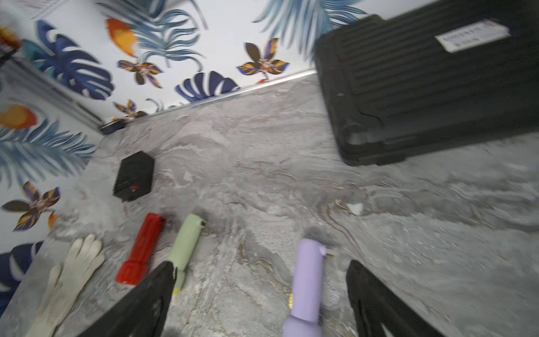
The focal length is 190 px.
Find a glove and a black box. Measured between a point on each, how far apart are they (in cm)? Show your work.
Glove: at (68, 279), depth ≈ 42.7 cm
Black box: at (135, 173), depth ≈ 45.1 cm
Offset across the image ≈ 26.1 cm
Depth offset = 45.1 − 42.7 = 2.4 cm
Total distance = √(offset across the image² + depth offset²) = √(26.1² + 2.4²) = 26.2 cm
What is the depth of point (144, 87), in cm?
60.7
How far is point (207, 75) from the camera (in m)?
0.551
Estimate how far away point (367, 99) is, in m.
0.279
